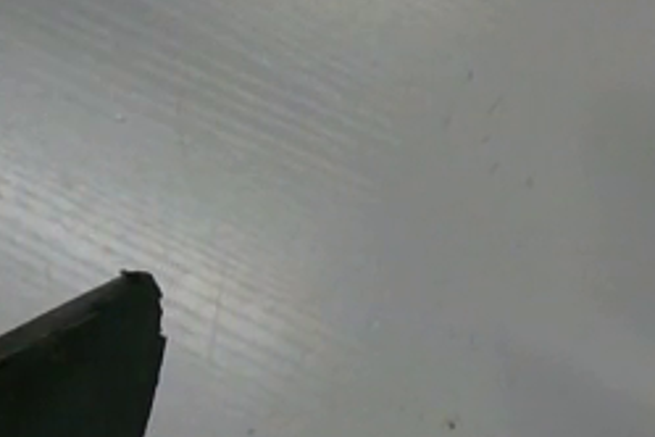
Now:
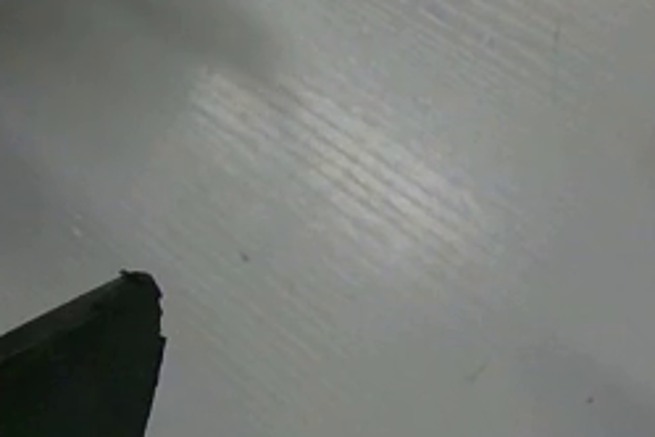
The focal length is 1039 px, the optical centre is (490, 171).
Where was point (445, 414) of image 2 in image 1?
out of view
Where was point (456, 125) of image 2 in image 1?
[98, 197]
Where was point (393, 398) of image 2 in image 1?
out of view
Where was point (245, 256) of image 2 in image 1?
out of view
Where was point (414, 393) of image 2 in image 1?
out of view
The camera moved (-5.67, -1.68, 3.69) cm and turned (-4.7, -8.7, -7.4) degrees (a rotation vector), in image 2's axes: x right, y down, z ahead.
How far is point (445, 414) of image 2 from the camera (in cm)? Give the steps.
Match in image 1: out of view, so can't triangulate
Estimated depth ≈ 28.3 cm
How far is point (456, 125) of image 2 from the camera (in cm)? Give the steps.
Match in image 1: (98, 197)
Lens distortion: small
With the camera's turn undone = (98, 197) rotated by (4.7, 8.7, 7.4) degrees = (274, 74)
Disparity in x = 274 − 456 = -182 px
Pixels from centre = 274 − 490 = -216 px
Depth = (focal length × move right − pixels from centre × move ahead) / disparity = (1039 × (-5.67) − (-216) × 3.69) / (-182) = (-5891.13 − (-797.04)) / (-182) = -5094.09 / (-182) = 28.0 cm
